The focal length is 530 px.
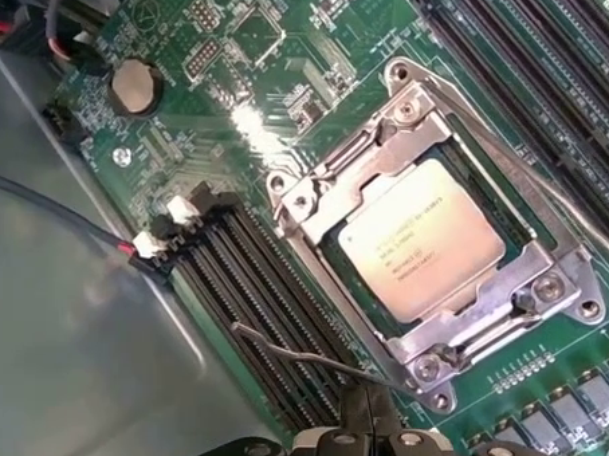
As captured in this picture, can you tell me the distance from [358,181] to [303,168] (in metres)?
0.023

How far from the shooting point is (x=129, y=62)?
0.207m

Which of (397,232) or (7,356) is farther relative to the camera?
(397,232)

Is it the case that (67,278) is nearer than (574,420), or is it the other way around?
(574,420)

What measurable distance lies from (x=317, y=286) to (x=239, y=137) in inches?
2.42

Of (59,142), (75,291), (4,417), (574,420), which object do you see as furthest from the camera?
(59,142)

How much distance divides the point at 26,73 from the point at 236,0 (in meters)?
0.104

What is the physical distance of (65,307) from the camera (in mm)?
171

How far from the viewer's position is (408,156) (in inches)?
6.52

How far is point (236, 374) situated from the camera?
8.03 inches

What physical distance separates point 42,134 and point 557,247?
7.81 inches

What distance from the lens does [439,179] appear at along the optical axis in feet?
0.535

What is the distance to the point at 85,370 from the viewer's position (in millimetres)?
161

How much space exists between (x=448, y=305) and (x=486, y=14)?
0.088 meters

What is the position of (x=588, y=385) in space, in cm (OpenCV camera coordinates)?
(8.4, 4.7, 15.0)

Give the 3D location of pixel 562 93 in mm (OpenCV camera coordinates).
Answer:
(74, -39, 150)

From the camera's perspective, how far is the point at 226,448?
3.99 inches

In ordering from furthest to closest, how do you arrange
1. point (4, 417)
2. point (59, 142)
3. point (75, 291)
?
point (59, 142)
point (75, 291)
point (4, 417)

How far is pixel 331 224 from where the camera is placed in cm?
17.7

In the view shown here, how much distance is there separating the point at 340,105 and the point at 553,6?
0.228 ft

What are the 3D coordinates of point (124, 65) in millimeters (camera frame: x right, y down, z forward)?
(-69, -62, 208)

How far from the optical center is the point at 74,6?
22.7 cm

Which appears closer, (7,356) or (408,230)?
(7,356)
